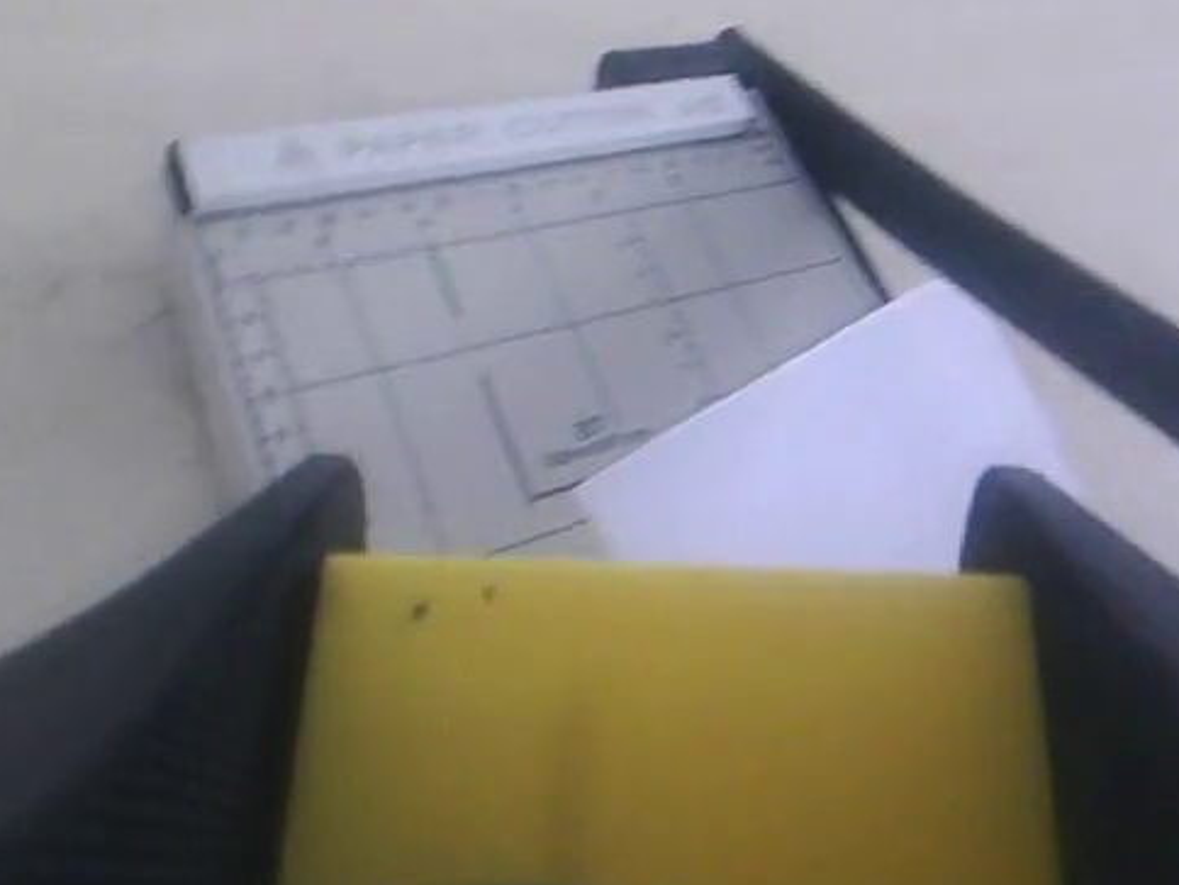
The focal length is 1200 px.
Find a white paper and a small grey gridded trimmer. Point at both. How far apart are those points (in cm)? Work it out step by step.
White paper: pixel (844, 462), depth ≈ 31.1 cm
Small grey gridded trimmer: pixel (471, 301), depth ≈ 30.1 cm
Difference across the image ≈ 10.4 cm
Depth difference = 31.1 - 30.1 = 1.0 cm
Distance = √(difference across the image² + depth difference²) = √(10.4² + 1.0²) = 10.4 cm
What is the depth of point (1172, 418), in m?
0.272
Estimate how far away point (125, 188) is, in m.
0.328
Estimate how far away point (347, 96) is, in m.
0.375
